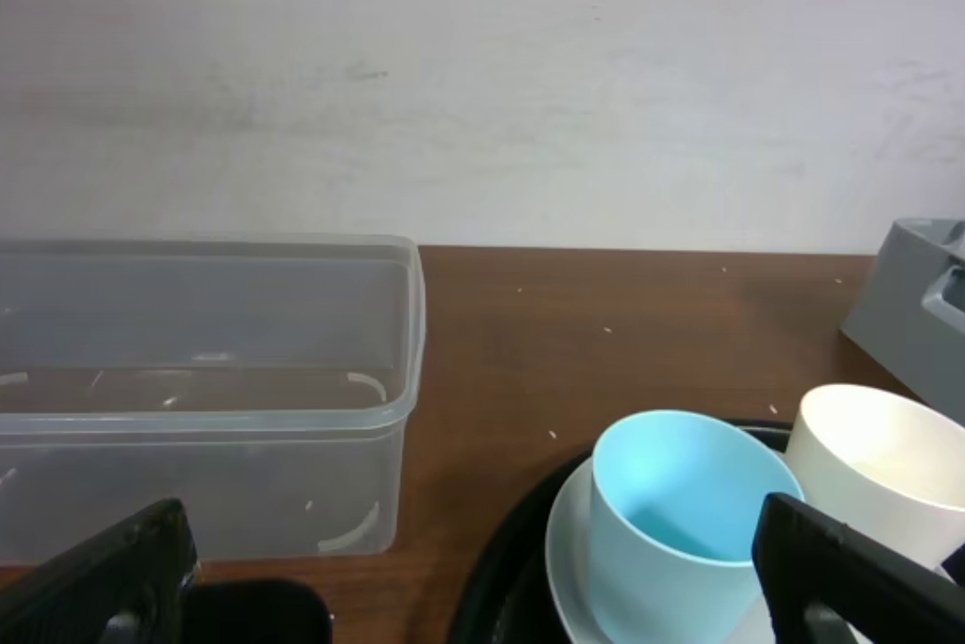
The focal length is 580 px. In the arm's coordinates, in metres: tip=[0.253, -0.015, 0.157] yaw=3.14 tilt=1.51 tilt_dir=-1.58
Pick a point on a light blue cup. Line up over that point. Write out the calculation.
Light blue cup: pixel (685, 474)
Going straight down, the gripper lands: below the image
Offset right in the image ≈ 0.098 m
Offset up in the image ≈ 0.121 m
Image right, in the arm's axes = (cos(yaw), sin(yaw)) = (cos(3.14), sin(3.14)) = (-1.000, 0.002)
Image up, in the arm's axes = (-sin(yaw), cos(yaw)) = (-0.002, -1.000)
Move = offset right × image right + offset up × image up = 0.098 × (-1.000, 0.002) + 0.121 × (-0.002, -1.000) = (-0.098, -0.121) m
New position = tip + move = (0.253, -0.015) + (-0.098, -0.121) = (0.155, -0.136) m
Distance to move = √((-0.098)² + (-0.121)²) = 0.156 m
Lined up before the move (within 0.02 m)? 0.156 ≥ 0.02, so no
